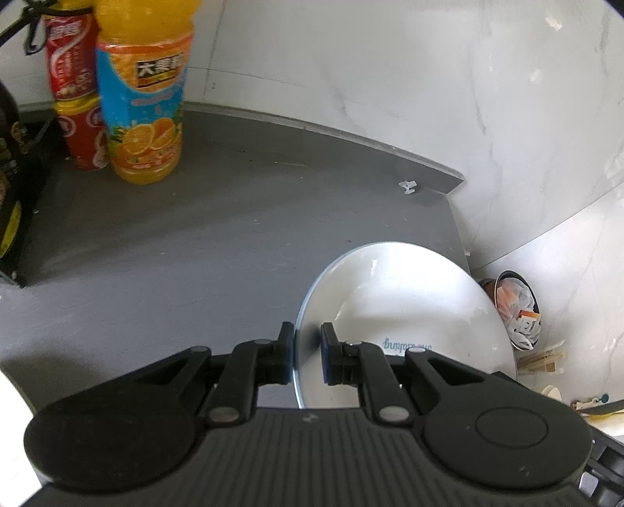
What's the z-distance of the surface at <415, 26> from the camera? 20 centimetres.
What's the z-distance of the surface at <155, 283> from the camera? 24 centimetres.
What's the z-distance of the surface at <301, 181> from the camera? 35 centimetres.
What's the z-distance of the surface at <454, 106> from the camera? 30 centimetres.
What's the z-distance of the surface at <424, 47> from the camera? 23 centimetres.
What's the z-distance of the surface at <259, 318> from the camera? 26 centimetres.
